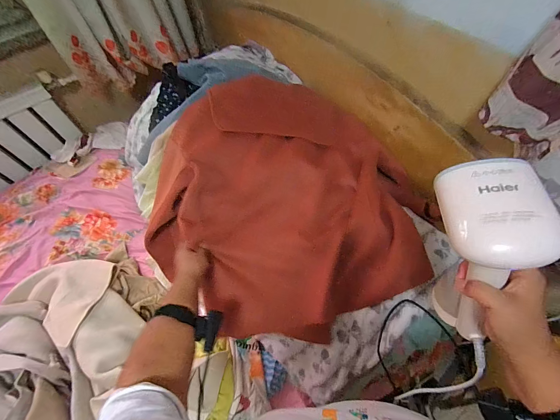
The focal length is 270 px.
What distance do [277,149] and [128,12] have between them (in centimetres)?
90.5

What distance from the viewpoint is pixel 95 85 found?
1245mm

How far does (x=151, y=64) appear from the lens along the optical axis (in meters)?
1.222

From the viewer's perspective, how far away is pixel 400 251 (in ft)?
1.941

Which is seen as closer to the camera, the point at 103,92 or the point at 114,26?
the point at 114,26

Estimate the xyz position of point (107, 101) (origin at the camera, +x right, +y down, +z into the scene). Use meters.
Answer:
(-0.809, -0.509, 1.297)

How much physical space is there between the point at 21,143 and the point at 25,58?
38.4 centimetres

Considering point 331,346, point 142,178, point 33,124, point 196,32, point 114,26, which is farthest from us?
point 196,32

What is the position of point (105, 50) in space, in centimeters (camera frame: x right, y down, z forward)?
(-70.2, -64.2, 112.1)

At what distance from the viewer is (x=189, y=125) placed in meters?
0.688

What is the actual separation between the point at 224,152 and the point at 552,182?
0.685 m

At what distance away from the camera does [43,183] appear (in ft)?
3.778

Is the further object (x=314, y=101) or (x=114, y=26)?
(x=114, y=26)

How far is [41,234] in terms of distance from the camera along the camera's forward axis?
1.039 meters

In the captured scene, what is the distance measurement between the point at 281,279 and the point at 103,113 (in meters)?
1.250

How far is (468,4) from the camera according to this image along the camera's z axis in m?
0.508

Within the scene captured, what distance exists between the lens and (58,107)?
121.6cm

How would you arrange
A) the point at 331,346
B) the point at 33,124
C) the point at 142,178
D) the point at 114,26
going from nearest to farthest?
the point at 331,346, the point at 142,178, the point at 114,26, the point at 33,124

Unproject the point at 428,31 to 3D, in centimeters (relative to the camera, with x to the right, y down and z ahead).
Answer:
(31.9, -38.1, 58.1)

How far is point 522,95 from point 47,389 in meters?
1.196

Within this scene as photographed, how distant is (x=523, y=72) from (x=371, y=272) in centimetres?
44.3

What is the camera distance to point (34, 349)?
786mm

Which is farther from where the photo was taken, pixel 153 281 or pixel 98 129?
pixel 98 129
